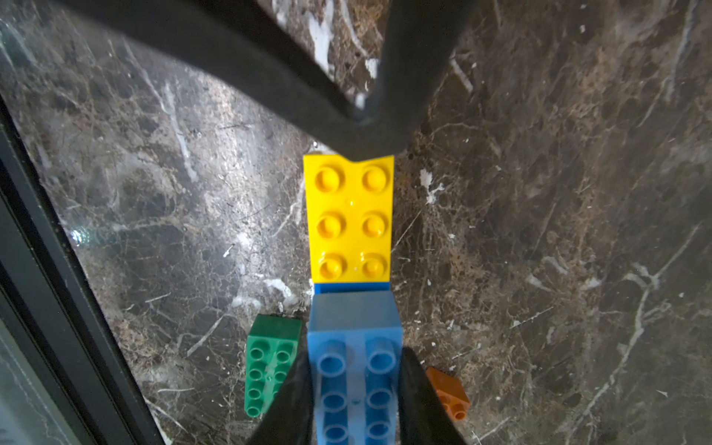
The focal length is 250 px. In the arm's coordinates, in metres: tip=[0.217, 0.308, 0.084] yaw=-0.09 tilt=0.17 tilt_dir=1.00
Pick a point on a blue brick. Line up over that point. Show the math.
Blue brick: at (322, 288)
Spot straight below the gripper: (356, 364)
Gap right in the image ≈ -0.013 m
Gap up in the image ≈ 0.022 m
Image right, in the arm's axes = (cos(yaw), sin(yaw)) = (cos(-0.09), sin(-0.09)) = (0.996, -0.090)
Image up, in the arm's axes = (-sin(yaw), cos(yaw)) = (0.090, 0.996)
Move = gap right · image right + gap up · image up = -0.013 · (0.996, -0.090) + 0.022 · (0.090, 0.996) = (-0.011, 0.023) m
Goal = tip + move = (0.217, 0.308) + (-0.011, 0.023) = (0.206, 0.331) m
Distance to move = √((-0.011)² + 0.023²) = 0.025 m
Lined up before moving (within 0.02 m)? 0.025 ≥ 0.02, so no
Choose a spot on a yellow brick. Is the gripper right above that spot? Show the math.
Yellow brick: at (349, 189)
Spot straight below the gripper: (356, 364)
Gap right in the image ≈ -0.001 m
Gap up in the image ≈ 0.060 m
Image right, in the arm's axes = (cos(yaw), sin(yaw)) = (cos(-0.09), sin(-0.09)) = (0.996, -0.090)
Image up, in the arm's axes = (-sin(yaw), cos(yaw)) = (0.090, 0.996)
Move = gap right · image right + gap up · image up = -0.001 · (0.996, -0.090) + 0.060 · (0.090, 0.996) = (0.004, 0.060) m
Goal = tip + move = (0.217, 0.308) + (0.004, 0.060) = (0.221, 0.368) m
Distance to move = √(0.004² + 0.060²) = 0.060 m
Lined up (within 0.02 m)? 0.060 ≥ 0.02, so no
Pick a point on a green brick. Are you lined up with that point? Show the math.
Green brick: at (273, 339)
Spot straight below the gripper: (356, 364)
Gap right in the image ≈ -0.048 m
Gap up in the image ≈ -0.036 m (measured parallel to the ground, though from here the point appears above the landing spot)
Image right, in the arm's axes = (cos(yaw), sin(yaw)) = (cos(-0.09), sin(-0.09)) = (0.996, -0.090)
Image up, in the arm's axes = (-sin(yaw), cos(yaw)) = (0.090, 0.996)
Move = gap right · image right + gap up · image up = -0.048 · (0.996, -0.090) + (-0.036) · (0.090, 0.996) = (-0.051, -0.032) m
Goal = tip + move = (0.217, 0.308) + (-0.051, -0.032) = (0.166, 0.276) m
Distance to move = √((-0.051)² + (-0.032)²) = 0.060 m
Lined up (within 0.02 m)? 0.060 ≥ 0.02, so no
